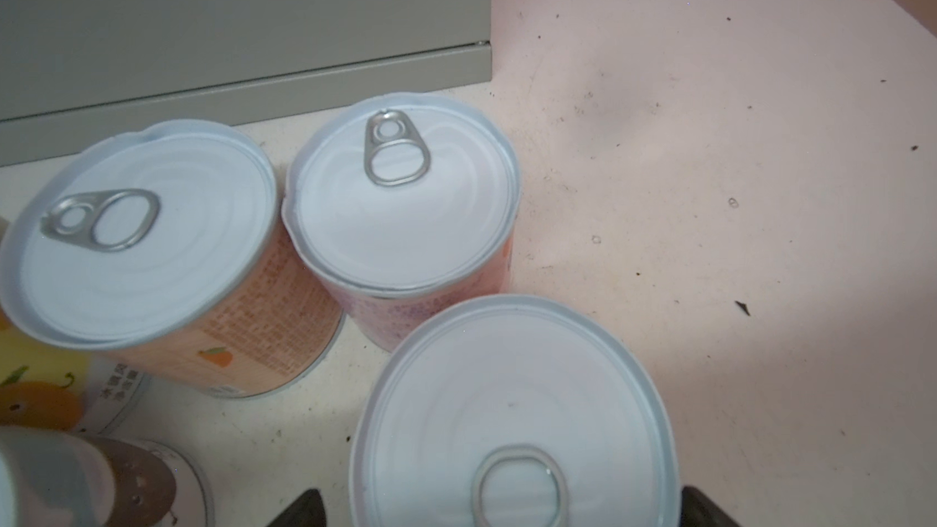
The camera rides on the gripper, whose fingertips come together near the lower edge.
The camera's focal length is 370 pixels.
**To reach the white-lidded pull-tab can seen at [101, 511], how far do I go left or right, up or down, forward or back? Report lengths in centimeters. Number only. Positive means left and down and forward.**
9.9, 0.0, 0.1

